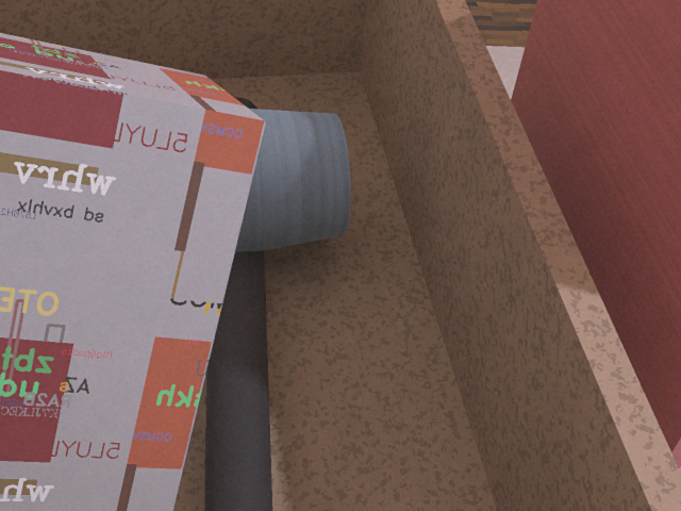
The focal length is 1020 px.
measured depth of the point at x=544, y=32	0.438 meters
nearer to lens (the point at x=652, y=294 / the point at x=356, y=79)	The point at x=652, y=294
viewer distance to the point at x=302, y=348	0.441 meters
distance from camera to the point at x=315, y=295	0.462 meters
